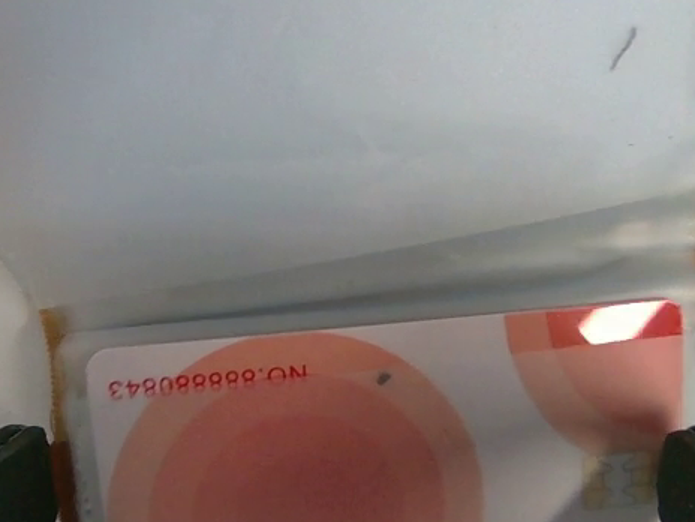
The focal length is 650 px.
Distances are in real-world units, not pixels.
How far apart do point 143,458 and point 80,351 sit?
0.02 meters

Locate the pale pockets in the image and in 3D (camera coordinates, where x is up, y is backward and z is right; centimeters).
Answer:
(309, 81), at (2.6, -9.5, -0.6)

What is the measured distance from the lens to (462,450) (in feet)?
0.31

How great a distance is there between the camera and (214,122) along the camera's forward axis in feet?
0.31

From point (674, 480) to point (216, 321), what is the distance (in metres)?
0.07

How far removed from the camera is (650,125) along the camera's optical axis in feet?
0.33

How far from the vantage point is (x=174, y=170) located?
96 mm

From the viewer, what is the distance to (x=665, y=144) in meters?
0.10

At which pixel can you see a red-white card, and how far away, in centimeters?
(384,456), 9.5 centimeters

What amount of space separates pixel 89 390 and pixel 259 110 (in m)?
0.05

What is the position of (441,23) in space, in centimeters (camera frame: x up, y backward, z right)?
(3.5, -9.4, 1.4)

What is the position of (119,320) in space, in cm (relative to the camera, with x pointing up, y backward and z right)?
(-0.9, -10.0, -3.5)

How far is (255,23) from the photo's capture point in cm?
9.3

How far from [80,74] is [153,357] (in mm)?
42

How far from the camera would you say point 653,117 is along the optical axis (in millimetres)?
99

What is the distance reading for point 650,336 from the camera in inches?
3.73
